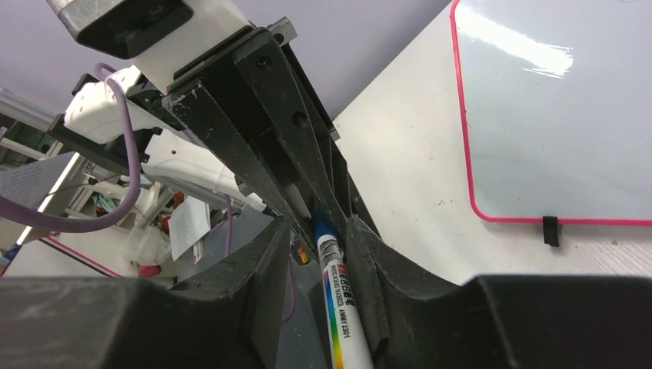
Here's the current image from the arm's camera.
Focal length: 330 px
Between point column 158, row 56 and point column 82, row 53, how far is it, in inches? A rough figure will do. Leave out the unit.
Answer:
25
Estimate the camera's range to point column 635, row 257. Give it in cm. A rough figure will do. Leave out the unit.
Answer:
31
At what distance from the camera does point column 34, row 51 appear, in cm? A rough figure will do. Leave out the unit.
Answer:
61
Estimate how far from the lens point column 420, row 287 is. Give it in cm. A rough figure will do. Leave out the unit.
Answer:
7
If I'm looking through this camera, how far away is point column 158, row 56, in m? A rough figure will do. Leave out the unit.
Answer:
0.16
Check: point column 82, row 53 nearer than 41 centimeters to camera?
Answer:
no
